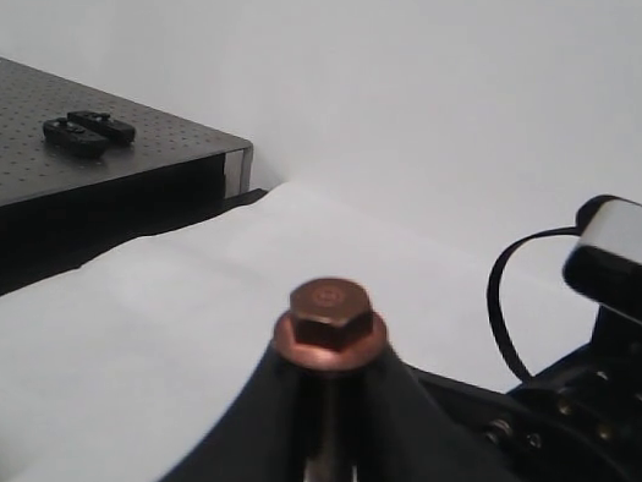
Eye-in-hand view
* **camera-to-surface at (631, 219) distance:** 6.3 inches.
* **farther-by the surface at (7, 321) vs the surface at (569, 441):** 13.3 inches.
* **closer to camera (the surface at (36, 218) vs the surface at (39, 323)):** The surface at (39, 323).
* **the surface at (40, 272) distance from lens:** 23.8 inches.
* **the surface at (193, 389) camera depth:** 18.5 inches.
